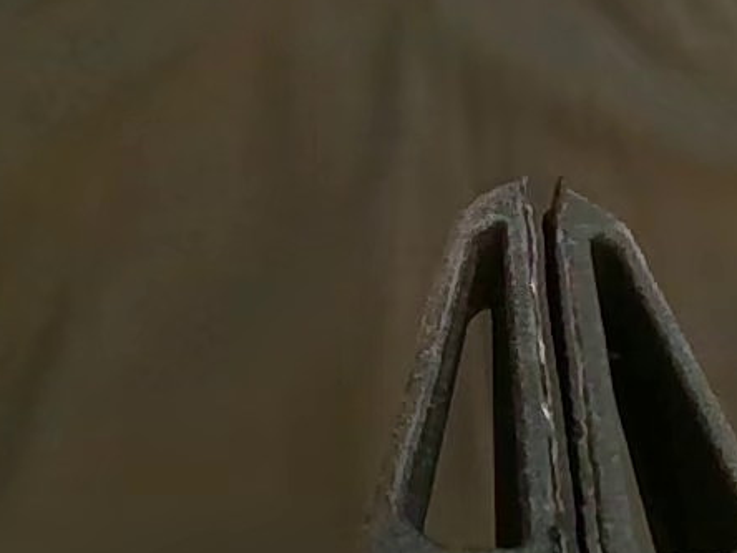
* **depth reading for the garment seen at (x=128, y=276) (cm):** 21.4
* **pixel (x=148, y=85) z-depth (cm):** 21.5
* **pixel (x=278, y=58) distance from viewpoint (cm):** 22.4
* **sensor-to-pixel (x=198, y=437) distance (cm):** 21.8
